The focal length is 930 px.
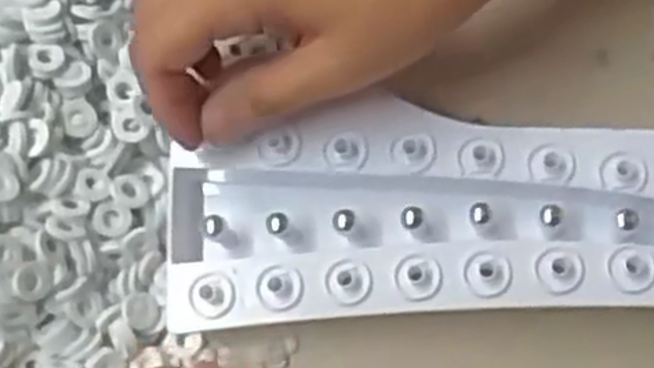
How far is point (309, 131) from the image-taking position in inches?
15.21

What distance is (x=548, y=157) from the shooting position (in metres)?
0.367

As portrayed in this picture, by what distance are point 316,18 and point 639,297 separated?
0.523 feet

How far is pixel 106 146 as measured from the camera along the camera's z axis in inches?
16.00

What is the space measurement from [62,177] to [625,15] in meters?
0.248

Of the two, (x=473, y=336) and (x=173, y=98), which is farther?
(x=473, y=336)

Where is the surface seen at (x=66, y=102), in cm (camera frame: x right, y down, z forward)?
(-11.0, -3.4, 40.3)

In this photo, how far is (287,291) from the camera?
0.370m

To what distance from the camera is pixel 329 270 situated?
370 mm

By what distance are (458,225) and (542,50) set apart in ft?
0.294

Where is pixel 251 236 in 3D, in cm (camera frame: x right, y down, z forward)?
(-3.3, 2.3, 41.5)

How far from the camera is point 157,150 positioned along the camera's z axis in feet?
1.374

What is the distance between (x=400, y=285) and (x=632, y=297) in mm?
88

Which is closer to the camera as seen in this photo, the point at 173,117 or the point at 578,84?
the point at 173,117

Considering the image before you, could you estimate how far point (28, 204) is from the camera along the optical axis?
0.383 m

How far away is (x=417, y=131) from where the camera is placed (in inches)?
14.92

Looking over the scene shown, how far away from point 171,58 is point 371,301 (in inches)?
4.70

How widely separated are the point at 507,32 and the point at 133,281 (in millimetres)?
196

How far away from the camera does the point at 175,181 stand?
391mm

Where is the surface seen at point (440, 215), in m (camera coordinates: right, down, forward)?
(0.048, 0.013, 0.391)

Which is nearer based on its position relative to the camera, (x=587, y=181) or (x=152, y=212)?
(x=587, y=181)
